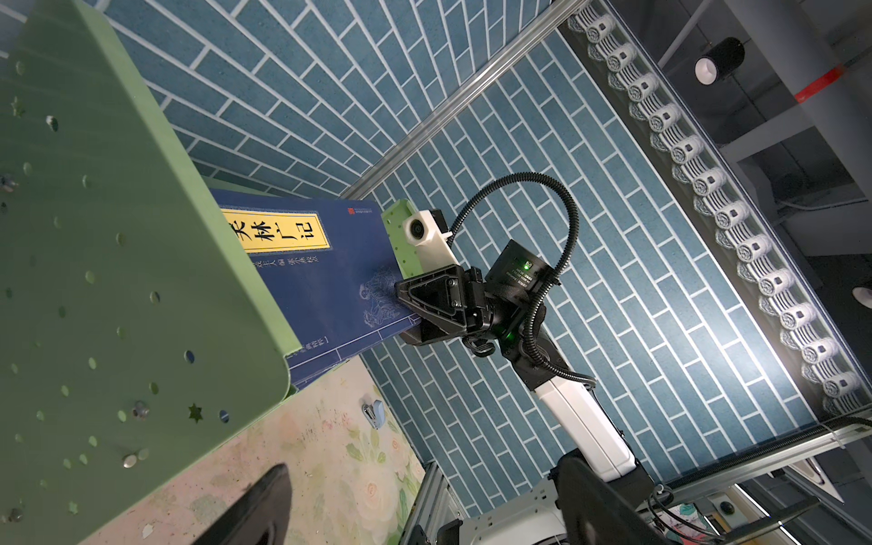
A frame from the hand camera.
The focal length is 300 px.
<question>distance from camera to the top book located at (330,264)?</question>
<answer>Measured from the camera, the top book located at (330,264) is 10.4 in away.</answer>
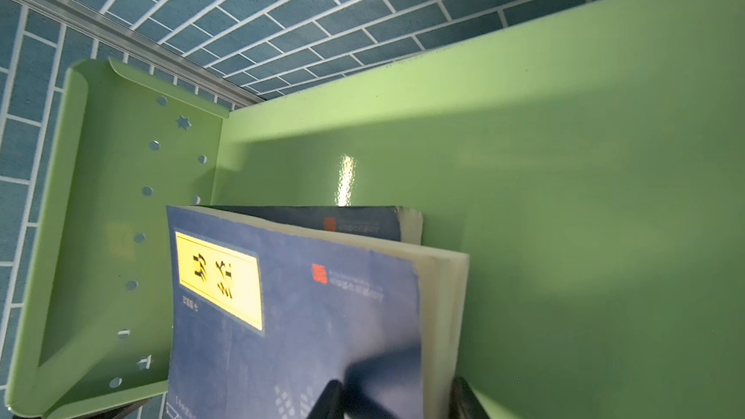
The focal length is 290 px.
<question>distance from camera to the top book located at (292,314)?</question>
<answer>Measured from the camera, the top book located at (292,314) is 4.2 in away.</answer>
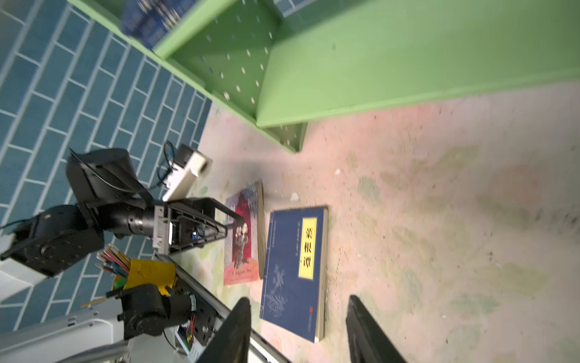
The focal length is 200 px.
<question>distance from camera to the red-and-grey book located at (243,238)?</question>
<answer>Measured from the camera, the red-and-grey book located at (243,238) is 18.0 in away.</answer>
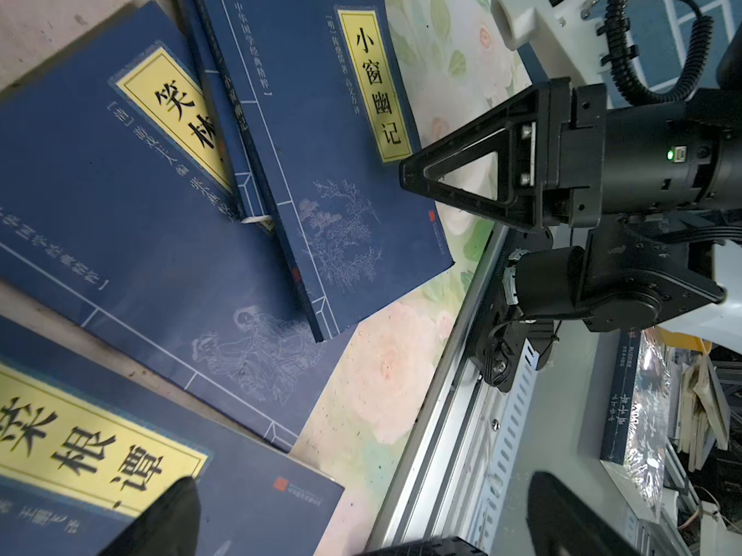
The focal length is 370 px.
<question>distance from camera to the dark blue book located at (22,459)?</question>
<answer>Measured from the camera, the dark blue book located at (22,459) is 5.2 in away.</answer>
